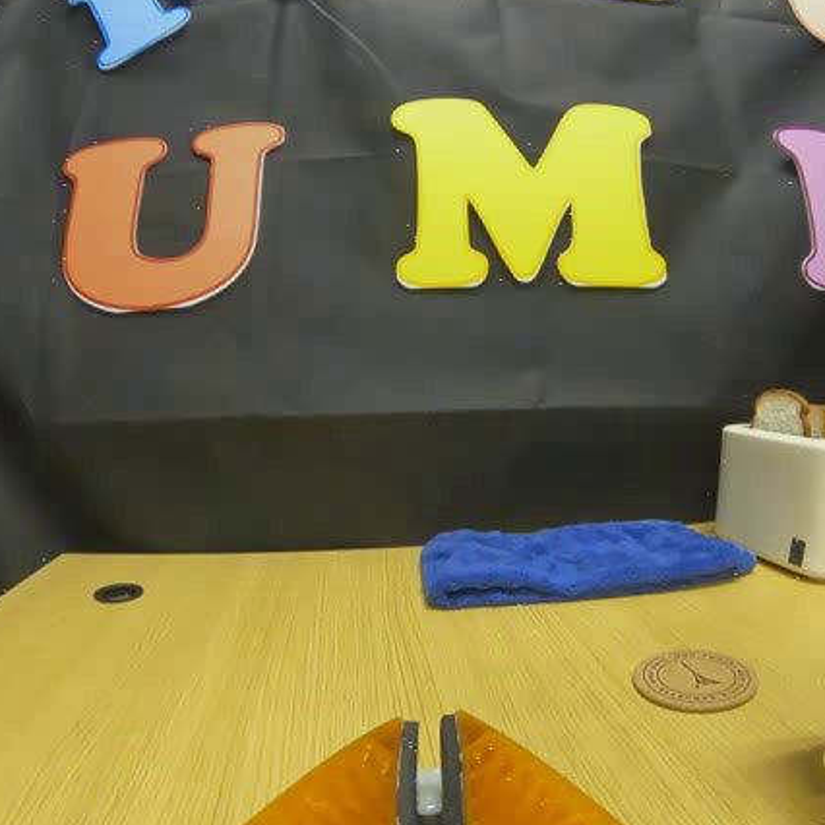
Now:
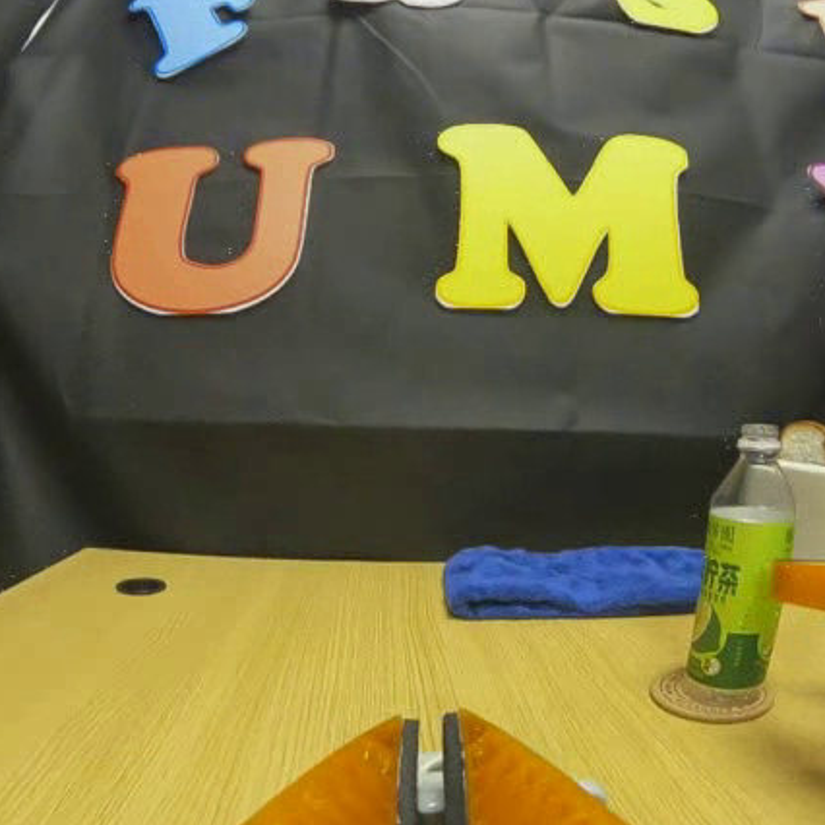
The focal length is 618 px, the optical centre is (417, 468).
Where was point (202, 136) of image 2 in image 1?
[149, 127]
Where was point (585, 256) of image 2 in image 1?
[549, 229]
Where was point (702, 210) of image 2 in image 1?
[666, 177]
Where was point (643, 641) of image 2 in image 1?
[625, 625]
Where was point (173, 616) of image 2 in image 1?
[154, 622]
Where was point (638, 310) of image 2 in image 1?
[604, 282]
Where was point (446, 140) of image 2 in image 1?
[400, 117]
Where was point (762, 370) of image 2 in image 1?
[733, 338]
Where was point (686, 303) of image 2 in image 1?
[654, 272]
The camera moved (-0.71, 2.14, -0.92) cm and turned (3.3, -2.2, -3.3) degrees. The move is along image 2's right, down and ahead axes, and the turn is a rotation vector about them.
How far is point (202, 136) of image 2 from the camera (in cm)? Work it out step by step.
Match in image 1: (149, 127)
Lens distortion: too large to triangulate
Estimated depth ≈ 70.5 cm
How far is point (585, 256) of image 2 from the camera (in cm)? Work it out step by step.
Match in image 1: (549, 229)
Lens distortion: too large to triangulate
Estimated depth ≈ 69.2 cm
